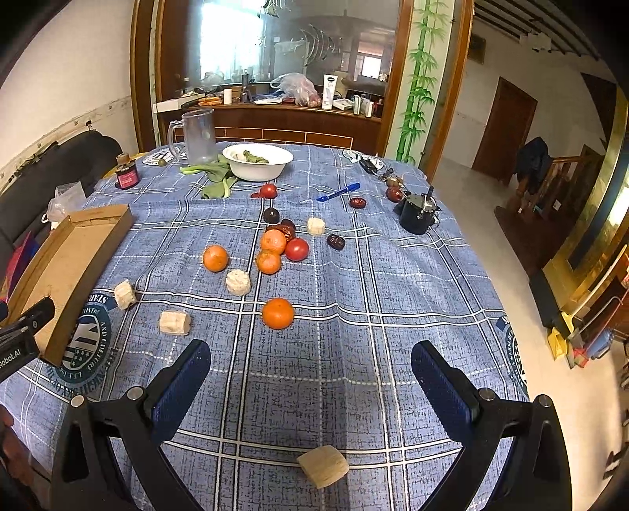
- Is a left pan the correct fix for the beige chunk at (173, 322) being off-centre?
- yes
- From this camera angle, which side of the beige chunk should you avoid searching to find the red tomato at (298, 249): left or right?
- left
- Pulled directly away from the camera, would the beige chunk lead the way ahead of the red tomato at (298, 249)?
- no
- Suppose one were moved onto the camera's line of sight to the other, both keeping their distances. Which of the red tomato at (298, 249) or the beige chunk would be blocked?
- the red tomato
